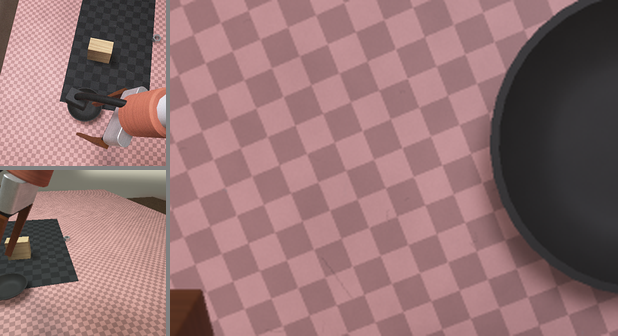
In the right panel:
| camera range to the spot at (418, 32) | 0.215 m |
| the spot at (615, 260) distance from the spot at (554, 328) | 0.036 m |
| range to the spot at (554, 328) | 0.208 m |
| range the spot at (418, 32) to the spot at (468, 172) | 0.055 m |
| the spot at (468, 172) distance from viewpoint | 0.213 m |
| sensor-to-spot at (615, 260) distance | 0.192 m |
